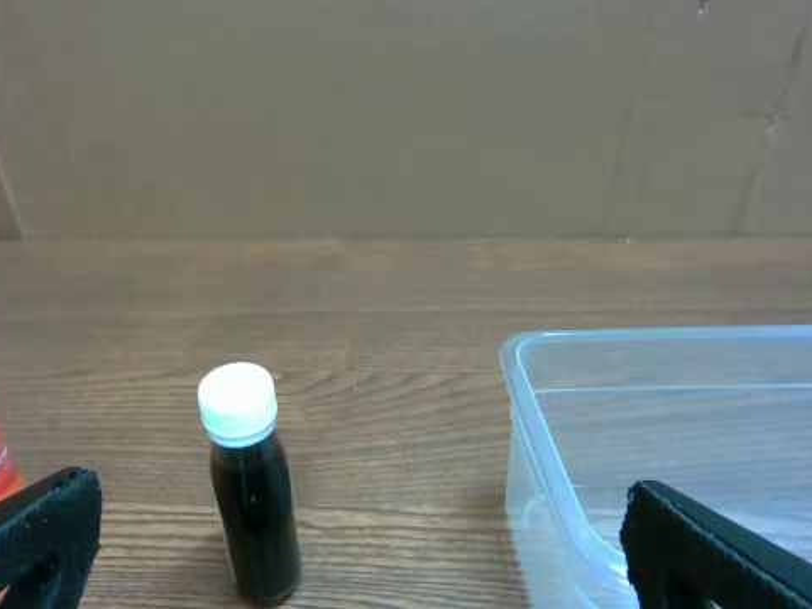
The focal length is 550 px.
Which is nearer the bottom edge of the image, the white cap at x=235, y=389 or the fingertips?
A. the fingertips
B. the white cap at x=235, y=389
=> A
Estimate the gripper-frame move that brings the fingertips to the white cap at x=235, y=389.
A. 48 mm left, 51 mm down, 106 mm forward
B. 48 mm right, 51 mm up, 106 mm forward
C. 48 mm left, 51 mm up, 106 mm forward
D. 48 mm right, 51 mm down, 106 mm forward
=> A
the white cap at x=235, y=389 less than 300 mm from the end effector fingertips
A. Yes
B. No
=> A
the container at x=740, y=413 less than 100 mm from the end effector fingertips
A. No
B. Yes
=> A
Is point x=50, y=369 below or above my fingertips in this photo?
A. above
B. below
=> A
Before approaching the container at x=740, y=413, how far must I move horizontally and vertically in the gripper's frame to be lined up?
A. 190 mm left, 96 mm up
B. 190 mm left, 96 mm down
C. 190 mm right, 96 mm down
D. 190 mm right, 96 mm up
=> C
